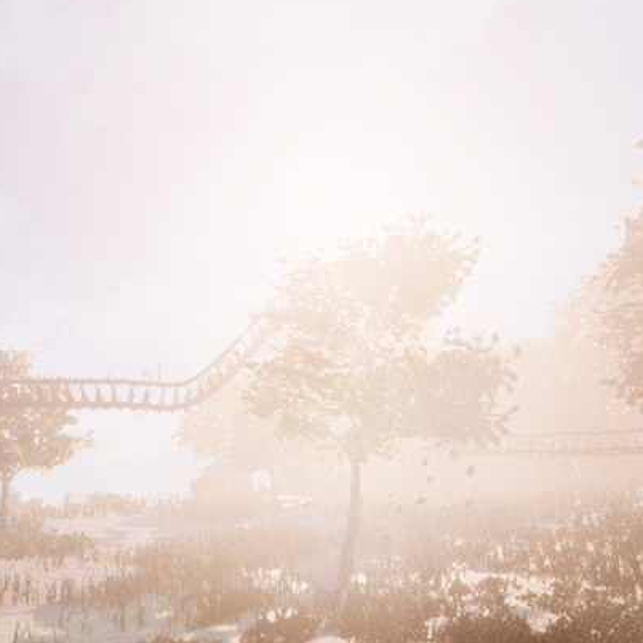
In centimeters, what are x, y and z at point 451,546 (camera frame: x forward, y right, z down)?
(2657, 692, 1170)

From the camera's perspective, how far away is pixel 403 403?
1895 centimetres

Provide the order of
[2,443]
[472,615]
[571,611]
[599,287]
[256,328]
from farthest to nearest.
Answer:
[256,328] → [599,287] → [2,443] → [472,615] → [571,611]

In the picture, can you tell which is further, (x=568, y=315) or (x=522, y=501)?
(x=568, y=315)

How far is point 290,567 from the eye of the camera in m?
26.0

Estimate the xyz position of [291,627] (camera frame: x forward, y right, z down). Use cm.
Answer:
(1772, -92, 1041)

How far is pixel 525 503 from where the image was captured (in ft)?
155

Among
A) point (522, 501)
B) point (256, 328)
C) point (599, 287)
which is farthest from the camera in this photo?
point (256, 328)

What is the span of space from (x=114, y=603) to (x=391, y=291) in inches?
687

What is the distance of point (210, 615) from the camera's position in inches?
764

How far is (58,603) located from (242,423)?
106ft

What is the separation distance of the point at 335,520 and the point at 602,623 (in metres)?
28.1

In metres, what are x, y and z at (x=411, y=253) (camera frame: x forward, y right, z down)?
(22.39, 4.10, -3.03)

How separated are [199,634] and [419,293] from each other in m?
15.1

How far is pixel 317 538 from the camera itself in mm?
33002

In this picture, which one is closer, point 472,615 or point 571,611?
point 571,611

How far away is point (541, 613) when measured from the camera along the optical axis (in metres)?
16.7

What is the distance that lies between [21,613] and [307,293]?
17.3 m

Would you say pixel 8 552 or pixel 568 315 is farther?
pixel 568 315

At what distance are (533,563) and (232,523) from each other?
83.9 ft

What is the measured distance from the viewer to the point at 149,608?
21.3 metres

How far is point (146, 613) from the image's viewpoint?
67.9 feet

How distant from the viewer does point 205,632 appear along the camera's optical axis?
59.3 feet
